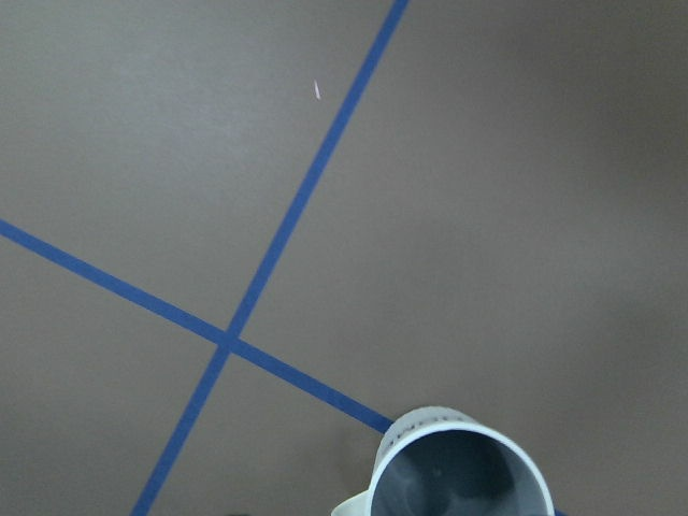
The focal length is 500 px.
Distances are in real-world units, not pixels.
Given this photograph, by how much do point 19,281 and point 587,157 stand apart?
1.322 feet

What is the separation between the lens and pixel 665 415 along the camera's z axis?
11.95 inches

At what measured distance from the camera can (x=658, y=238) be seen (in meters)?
0.323

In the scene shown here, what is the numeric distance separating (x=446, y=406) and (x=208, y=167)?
0.231 metres

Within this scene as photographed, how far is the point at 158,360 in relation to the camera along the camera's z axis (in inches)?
13.09

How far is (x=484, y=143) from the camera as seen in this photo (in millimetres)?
344

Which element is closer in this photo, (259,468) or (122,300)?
(259,468)

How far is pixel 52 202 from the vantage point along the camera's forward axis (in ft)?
1.178

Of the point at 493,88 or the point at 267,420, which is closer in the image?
the point at 267,420

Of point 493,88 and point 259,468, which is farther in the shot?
point 493,88

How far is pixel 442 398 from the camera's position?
0.315 m

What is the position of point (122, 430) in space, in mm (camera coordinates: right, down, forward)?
(-146, 114, 326)

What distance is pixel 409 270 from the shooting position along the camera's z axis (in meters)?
0.331

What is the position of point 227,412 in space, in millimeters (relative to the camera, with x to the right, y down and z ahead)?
(-77, 101, 323)

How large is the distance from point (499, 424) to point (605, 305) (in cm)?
10.2

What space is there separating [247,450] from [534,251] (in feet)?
0.745

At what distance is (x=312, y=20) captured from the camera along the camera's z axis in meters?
0.371

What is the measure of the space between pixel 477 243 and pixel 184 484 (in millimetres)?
246

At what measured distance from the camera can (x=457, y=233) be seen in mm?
334

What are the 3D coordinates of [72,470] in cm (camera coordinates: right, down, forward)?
(-17.8, 14.0, 32.3)

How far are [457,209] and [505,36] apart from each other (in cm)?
13.4
